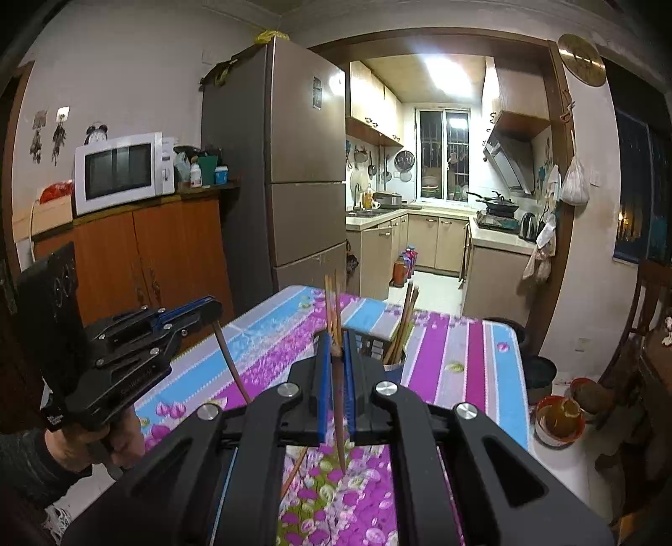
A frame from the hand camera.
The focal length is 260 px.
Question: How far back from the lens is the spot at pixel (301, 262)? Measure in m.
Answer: 1.18 m

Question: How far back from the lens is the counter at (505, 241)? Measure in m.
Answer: 1.45 m

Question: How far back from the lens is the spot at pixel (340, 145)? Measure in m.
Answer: 1.26 m

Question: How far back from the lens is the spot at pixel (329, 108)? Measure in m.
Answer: 1.10 m

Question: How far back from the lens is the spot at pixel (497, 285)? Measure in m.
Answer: 1.48 m

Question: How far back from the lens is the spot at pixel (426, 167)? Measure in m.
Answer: 3.25 m

